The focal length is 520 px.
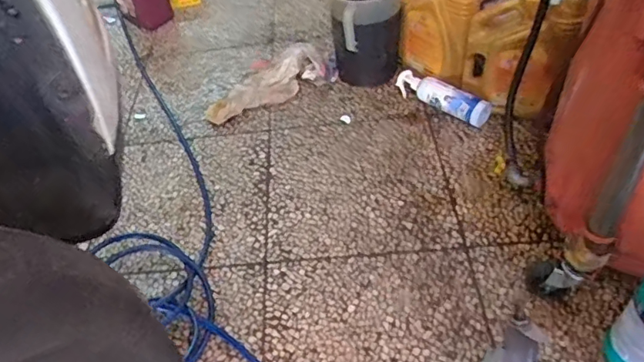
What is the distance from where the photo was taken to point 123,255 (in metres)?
1.016

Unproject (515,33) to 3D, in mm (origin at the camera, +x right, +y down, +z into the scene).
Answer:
(409, -313, 1111)

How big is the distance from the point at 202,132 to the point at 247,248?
370 mm

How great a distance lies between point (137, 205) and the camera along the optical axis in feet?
3.698

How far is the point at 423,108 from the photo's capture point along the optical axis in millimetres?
1275

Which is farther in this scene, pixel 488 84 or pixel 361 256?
pixel 488 84

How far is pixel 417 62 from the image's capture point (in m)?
1.266

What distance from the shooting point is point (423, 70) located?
1.276m

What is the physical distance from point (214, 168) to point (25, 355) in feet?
3.089

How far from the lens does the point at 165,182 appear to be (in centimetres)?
117.2

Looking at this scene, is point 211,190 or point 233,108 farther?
point 233,108

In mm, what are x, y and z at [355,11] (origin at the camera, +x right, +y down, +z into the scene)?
(74, -378, 1149)

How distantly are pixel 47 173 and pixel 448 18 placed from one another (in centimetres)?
95.1

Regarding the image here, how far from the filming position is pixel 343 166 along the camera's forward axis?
1.161 m

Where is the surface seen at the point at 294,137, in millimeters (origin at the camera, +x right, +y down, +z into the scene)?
(-66, -105, 1237)

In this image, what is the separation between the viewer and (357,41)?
121.9 cm

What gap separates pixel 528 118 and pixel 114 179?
105.5cm

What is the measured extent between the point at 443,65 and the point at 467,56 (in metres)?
0.065

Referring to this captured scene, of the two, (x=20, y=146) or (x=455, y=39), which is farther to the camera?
(x=455, y=39)

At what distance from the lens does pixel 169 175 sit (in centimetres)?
118.4

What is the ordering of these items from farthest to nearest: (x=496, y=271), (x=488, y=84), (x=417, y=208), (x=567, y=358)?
(x=488, y=84) > (x=417, y=208) > (x=496, y=271) > (x=567, y=358)

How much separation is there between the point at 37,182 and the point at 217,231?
0.633 m

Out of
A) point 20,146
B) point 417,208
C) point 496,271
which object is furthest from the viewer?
point 417,208
